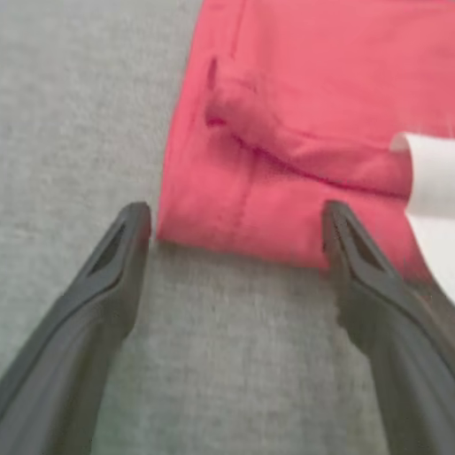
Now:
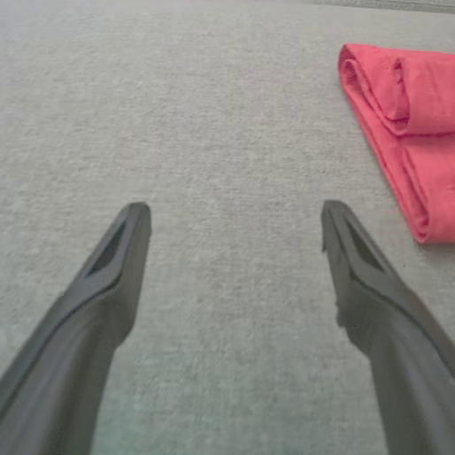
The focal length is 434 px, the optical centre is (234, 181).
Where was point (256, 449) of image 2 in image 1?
out of view
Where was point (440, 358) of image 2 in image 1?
on the gripper
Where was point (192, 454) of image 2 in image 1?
out of view
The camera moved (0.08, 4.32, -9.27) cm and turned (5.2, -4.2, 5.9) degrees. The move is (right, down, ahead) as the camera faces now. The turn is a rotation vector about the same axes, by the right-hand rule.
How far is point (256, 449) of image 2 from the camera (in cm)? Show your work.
In image 1: out of view, so can't triangulate
Estimated depth ≈ 11.8 cm
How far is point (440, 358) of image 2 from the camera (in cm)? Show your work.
In image 1: it moves with the camera, so can't triangulate
Estimated depth ≈ 6.5 cm
